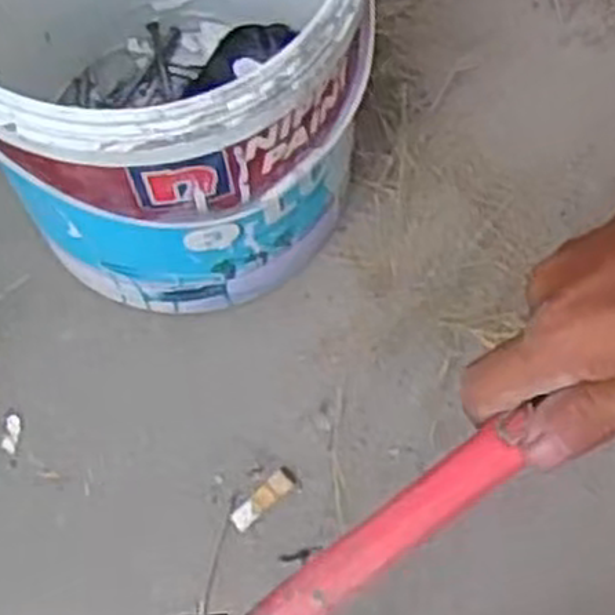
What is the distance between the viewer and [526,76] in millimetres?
570

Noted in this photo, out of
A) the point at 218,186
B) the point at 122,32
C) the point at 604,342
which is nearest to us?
the point at 604,342

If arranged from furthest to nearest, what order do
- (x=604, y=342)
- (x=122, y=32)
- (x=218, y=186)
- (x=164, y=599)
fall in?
(x=122, y=32) > (x=164, y=599) > (x=218, y=186) > (x=604, y=342)

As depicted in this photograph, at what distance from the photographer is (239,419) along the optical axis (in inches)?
20.83

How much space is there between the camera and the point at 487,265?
0.540 m

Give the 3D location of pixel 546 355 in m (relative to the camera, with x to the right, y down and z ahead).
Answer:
(0.080, 0.016, 0.356)

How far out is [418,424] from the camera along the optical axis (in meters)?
0.524

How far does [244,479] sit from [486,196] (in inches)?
7.40

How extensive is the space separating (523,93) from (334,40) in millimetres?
214

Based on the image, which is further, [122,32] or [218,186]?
[122,32]

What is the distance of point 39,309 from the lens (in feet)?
1.748

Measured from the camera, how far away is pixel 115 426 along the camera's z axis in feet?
1.727

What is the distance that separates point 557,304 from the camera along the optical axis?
1.166 ft

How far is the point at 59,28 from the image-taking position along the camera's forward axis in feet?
1.766

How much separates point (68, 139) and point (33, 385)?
18.8 centimetres

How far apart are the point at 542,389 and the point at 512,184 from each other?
21.0 cm

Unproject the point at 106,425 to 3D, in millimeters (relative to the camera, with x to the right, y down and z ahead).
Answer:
(-96, 56, 527)

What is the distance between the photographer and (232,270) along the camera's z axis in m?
0.496

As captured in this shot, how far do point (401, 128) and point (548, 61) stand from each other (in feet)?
0.304

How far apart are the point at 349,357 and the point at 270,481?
0.234 feet

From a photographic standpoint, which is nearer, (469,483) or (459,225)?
(469,483)

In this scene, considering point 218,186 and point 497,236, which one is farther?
point 497,236

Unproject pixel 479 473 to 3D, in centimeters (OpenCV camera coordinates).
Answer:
(6.0, 5.7, 37.3)
